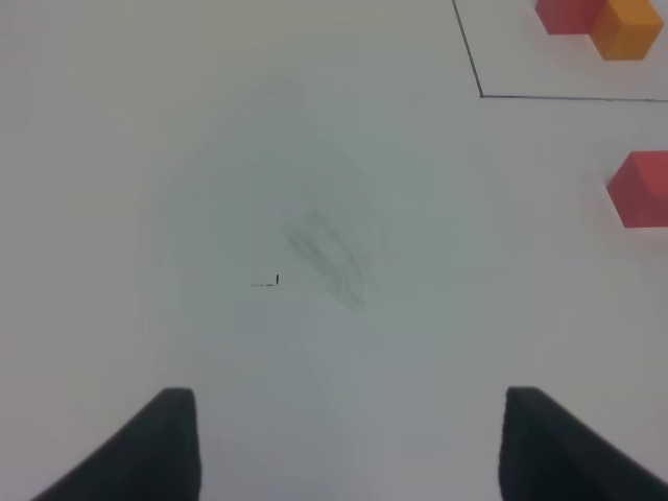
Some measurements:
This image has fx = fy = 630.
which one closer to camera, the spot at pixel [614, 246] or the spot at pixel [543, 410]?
It's the spot at pixel [543, 410].

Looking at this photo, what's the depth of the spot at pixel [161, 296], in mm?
412 mm from the camera.

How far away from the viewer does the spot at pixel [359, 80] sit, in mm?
The camera is 555 mm from the spot at pixel [359, 80].

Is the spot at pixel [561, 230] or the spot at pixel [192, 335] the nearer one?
Pretty sure it's the spot at pixel [192, 335].

